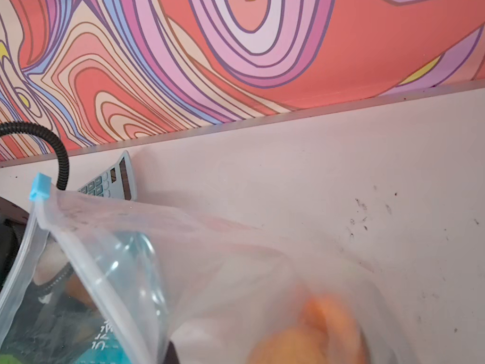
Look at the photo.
The camera's distance to pixel 414,242 comes out to forty centimetres.
Looking at pixel 471,268 and pixel 137,61, the one further back is pixel 137,61.
From pixel 351,223 to the calculator at 109,183 it is thirty-seven centimetres.
Going straight from pixel 100,179 to pixel 219,190 covers twenty-two centimetres.
The calculator at 109,183 is at a depth of fifty-two centimetres.
From the viewpoint of this photo, pixel 220,86 is fifty-five centimetres away.
From the viewpoint of this photo, pixel 351,223 is forty-three centimetres away.
